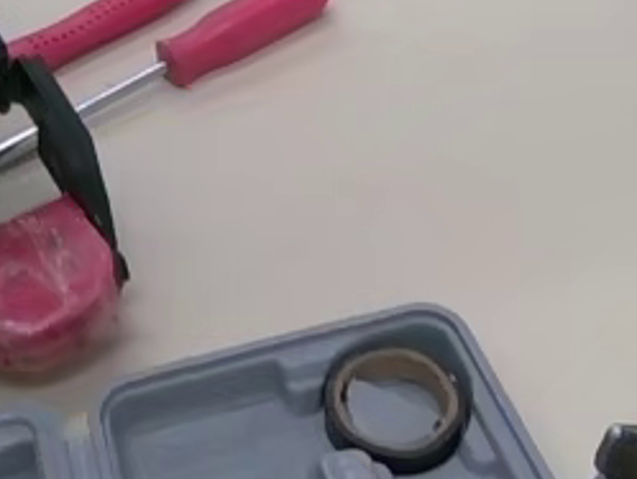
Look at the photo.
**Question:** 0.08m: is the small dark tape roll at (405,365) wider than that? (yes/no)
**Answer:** No

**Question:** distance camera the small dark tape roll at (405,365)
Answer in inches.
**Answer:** 12.0in

